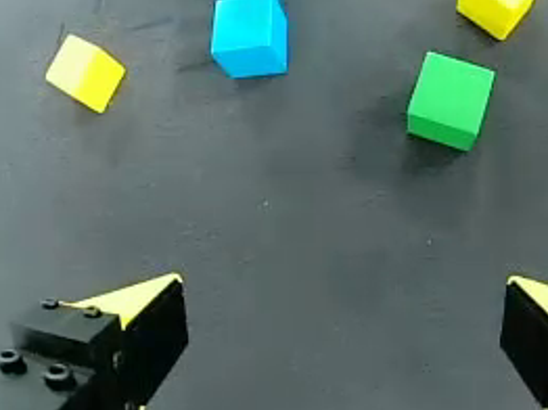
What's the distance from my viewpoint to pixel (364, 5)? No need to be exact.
about 21 cm

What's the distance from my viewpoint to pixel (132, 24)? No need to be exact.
about 25 cm

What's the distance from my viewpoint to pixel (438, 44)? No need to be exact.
about 19 cm

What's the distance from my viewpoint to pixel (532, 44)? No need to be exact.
about 18 cm

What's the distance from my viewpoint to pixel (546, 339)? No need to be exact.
about 8 cm

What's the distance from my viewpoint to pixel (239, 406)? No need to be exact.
about 20 cm

